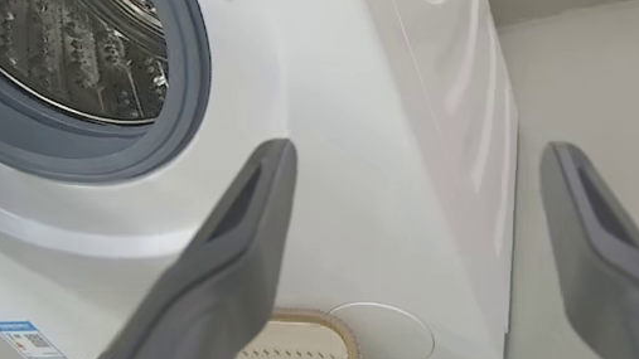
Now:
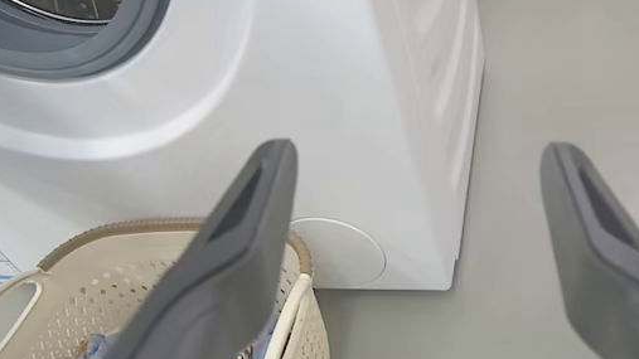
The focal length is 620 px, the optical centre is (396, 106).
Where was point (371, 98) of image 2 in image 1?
[406, 184]
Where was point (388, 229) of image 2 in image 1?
[434, 310]
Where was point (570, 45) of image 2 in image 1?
[604, 99]
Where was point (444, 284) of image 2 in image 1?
out of view
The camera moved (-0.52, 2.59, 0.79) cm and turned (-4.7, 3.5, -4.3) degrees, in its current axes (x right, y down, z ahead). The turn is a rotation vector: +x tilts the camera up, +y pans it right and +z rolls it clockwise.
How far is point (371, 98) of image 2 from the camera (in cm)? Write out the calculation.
Same point in image 1: (406, 184)
Lens distortion: small
Corrected for the turn = (406, 184) rotated by (4.7, -3.5, 4.3) degrees = (364, 132)
Disparity in y = 132 - 98 = 34 px
Pixels from centre = 132 - 106 = 26 px
Depth = (focal length * move down - pixels from centre * move ahead) / disparity = (620 * 2.59 - 26 * 0.79) / 34 = (1605.8 - 20.54) / 34 = 1585.26 / 34 = 46.6 cm
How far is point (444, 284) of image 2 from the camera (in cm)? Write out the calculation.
Same point in image 1: out of view, so can't triangulate
Depth: about 60.5 cm
